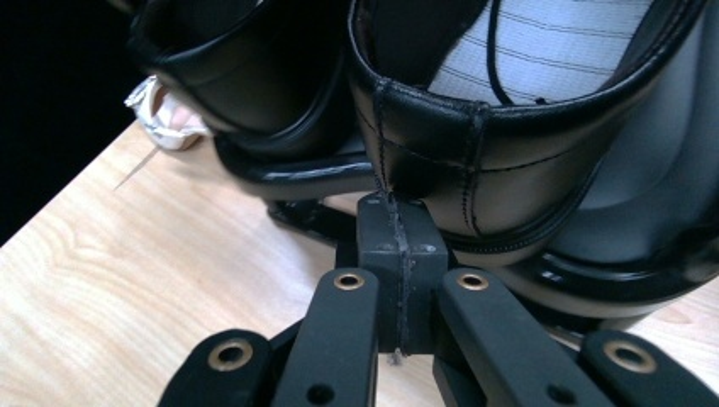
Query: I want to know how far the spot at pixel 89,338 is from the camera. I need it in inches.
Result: Somewhere near 12.1in.
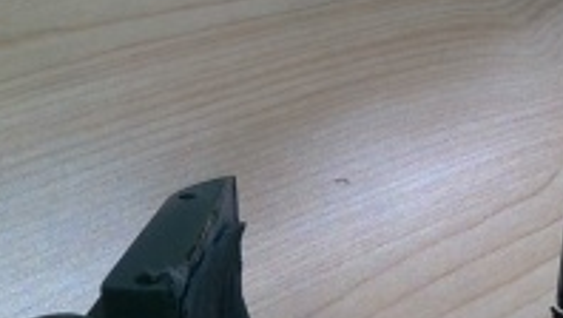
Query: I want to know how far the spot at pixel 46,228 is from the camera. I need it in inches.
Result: Somewhere near 5.9in.
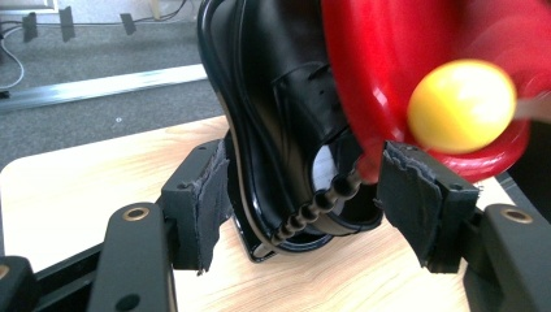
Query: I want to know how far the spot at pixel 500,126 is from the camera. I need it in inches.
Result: Somewhere near 3.8in.
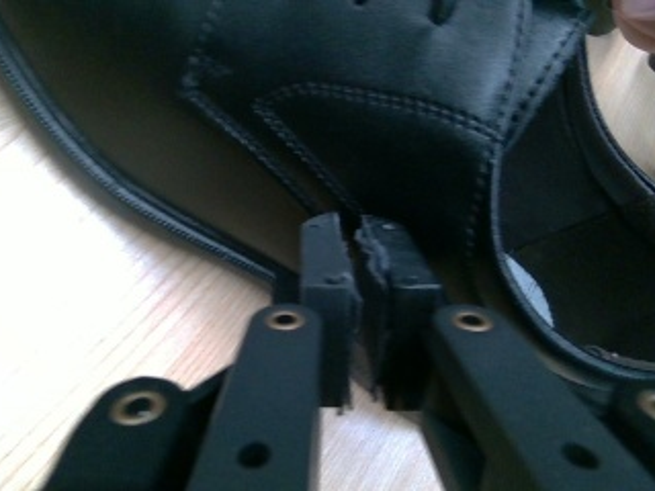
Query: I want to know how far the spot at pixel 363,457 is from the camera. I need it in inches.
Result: Somewhere near 6.3in.
